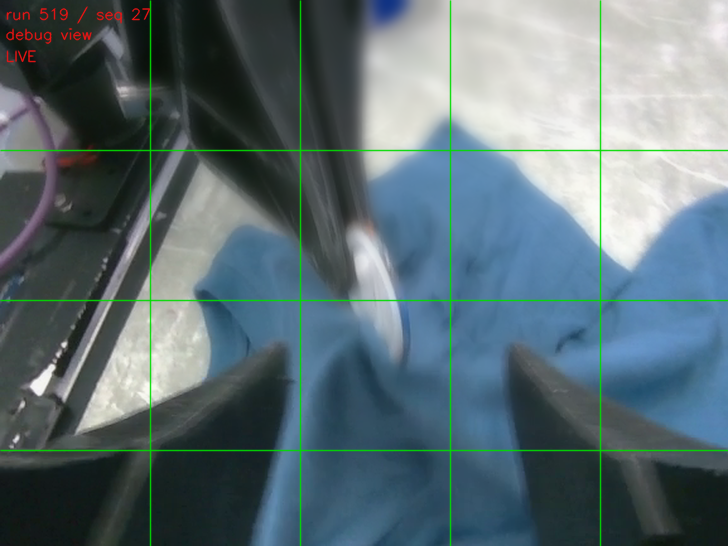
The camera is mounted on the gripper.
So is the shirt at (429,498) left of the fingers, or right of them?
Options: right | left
right
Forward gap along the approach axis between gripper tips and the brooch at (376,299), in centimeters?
1.1 cm.
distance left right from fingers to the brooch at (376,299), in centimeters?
Left: 0.6 cm.
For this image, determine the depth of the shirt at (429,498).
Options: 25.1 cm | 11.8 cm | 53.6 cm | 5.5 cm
25.1 cm
